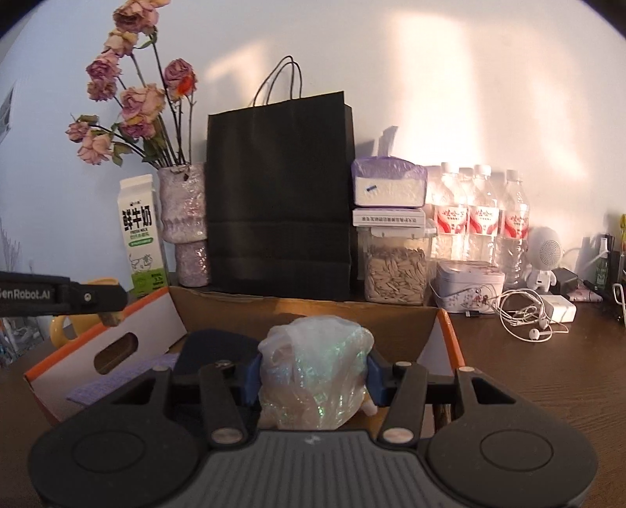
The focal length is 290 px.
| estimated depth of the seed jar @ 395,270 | 42.4 cm. |
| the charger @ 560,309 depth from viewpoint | 33.0 cm. |
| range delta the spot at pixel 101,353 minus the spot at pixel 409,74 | -17.7 cm. |
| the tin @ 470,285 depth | 38.7 cm. |
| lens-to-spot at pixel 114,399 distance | 6.1 cm. |
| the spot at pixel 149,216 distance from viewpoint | 47.4 cm. |
